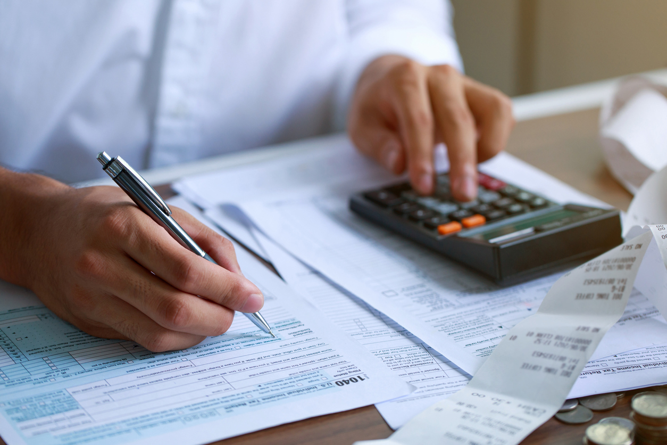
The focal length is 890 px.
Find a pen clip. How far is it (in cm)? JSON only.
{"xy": [134, 176], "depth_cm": 45.3}
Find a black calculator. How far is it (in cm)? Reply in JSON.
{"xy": [493, 227], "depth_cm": 55.1}
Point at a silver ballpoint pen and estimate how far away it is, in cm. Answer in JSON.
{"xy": [159, 213], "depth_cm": 45.8}
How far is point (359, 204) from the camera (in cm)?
61.9
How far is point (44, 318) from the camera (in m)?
0.485
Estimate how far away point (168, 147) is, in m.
0.800
